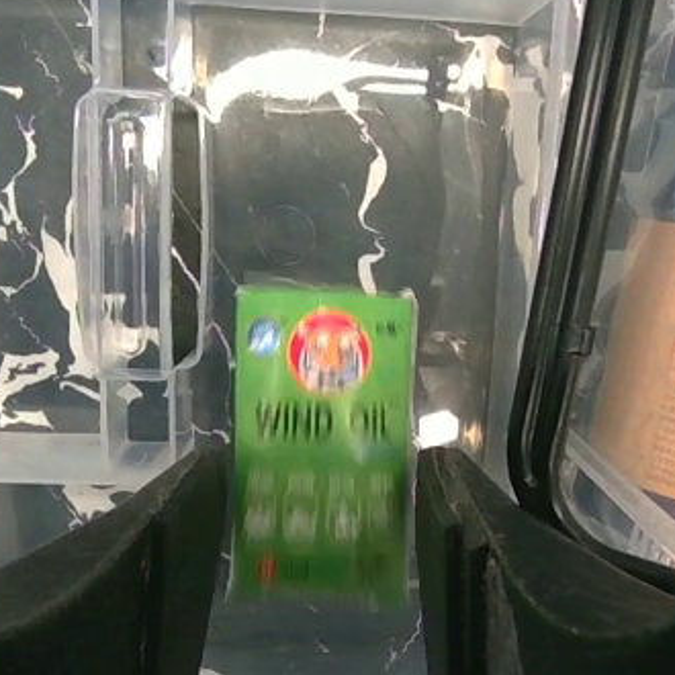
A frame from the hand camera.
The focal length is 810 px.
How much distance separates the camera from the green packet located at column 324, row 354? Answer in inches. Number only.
5.6
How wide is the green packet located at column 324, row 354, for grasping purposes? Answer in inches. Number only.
1.2
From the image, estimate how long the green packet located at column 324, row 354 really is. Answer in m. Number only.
0.053
